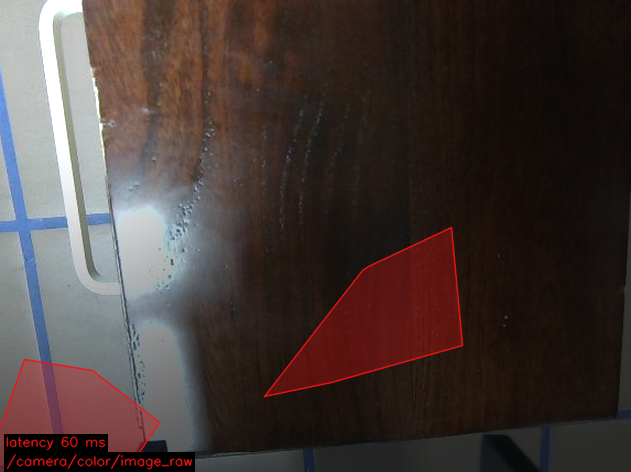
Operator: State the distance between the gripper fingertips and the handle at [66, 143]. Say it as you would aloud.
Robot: twenty-three centimetres
